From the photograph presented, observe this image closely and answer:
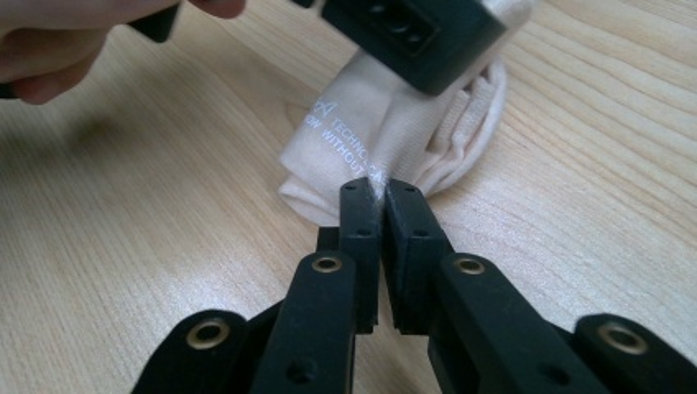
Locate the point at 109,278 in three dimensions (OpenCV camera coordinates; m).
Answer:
(-0.079, 0.027, 0.118)

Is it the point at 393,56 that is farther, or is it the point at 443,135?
the point at 443,135

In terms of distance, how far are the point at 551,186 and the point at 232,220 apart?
105 mm

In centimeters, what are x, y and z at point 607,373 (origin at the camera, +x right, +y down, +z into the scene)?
(3.6, 2.4, 4.9)

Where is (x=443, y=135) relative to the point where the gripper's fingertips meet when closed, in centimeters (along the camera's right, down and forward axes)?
(1.7, -2.4, -1.3)

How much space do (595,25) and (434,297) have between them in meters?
0.14

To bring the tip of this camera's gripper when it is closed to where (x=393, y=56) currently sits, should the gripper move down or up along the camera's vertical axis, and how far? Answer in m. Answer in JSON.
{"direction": "up", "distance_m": 0.037}

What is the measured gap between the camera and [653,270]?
98 mm

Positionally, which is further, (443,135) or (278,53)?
(278,53)

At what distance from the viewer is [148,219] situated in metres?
0.13

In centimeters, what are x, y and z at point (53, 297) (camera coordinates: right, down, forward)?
(-9.7, 3.4, 11.7)

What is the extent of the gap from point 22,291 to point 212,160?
0.08 metres

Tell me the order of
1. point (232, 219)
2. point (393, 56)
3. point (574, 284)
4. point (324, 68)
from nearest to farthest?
point (393, 56) → point (574, 284) → point (232, 219) → point (324, 68)

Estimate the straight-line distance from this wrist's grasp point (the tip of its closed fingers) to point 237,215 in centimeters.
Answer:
4.8

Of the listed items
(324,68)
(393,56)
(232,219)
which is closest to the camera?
(393,56)

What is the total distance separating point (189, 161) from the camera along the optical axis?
0.448ft

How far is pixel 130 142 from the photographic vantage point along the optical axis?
5.72 inches

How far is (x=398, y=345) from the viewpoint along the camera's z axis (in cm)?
9.7

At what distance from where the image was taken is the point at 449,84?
95mm

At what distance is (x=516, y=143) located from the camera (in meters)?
0.12

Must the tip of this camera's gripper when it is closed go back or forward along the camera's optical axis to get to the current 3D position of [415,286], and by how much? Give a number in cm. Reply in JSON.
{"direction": "back", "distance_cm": 4.0}

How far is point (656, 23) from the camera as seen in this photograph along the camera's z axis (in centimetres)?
13.9

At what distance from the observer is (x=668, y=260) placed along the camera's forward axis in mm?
99

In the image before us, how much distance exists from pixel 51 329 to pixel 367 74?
125 mm

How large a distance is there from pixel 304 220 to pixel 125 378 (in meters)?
0.07

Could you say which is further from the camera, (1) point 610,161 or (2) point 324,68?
(2) point 324,68

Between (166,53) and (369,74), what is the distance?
0.12 m
